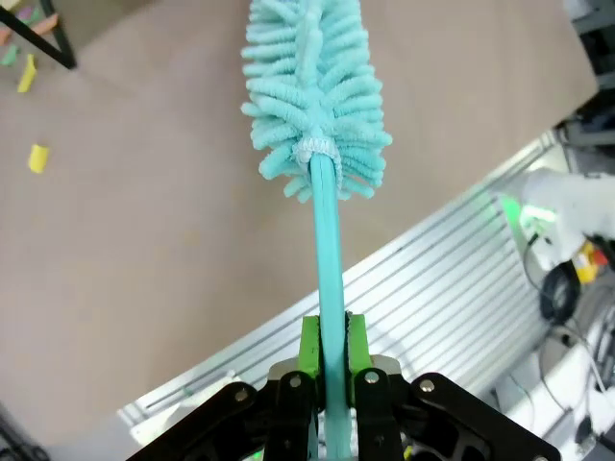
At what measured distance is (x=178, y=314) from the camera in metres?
0.379

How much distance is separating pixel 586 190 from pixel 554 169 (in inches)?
7.25

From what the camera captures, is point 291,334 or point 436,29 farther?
point 291,334

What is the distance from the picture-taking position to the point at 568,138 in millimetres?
1538

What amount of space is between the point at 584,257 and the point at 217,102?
0.798m

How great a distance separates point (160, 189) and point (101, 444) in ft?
1.516

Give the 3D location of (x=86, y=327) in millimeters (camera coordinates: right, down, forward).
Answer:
(-279, 100, 353)

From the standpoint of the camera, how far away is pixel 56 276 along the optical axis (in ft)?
1.104

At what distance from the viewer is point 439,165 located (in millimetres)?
424

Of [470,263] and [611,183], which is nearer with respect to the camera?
[611,183]

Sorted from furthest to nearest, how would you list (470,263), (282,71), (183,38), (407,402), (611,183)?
(470,263) → (611,183) → (183,38) → (282,71) → (407,402)

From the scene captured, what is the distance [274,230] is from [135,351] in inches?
8.92

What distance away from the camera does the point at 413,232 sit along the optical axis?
585mm

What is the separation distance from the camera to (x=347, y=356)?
131mm

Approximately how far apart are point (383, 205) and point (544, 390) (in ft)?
1.965

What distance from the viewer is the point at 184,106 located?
13.60 inches

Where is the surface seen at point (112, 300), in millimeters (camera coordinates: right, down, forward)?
(-236, 64, 358)

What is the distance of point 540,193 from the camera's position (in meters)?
0.575

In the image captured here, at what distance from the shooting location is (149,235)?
14.12 inches

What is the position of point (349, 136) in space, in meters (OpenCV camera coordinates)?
(0.016, -0.048, 0.150)

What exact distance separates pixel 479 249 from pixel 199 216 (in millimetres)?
519

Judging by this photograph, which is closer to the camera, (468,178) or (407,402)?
(407,402)

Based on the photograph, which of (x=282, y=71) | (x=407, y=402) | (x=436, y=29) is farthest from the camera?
(x=436, y=29)
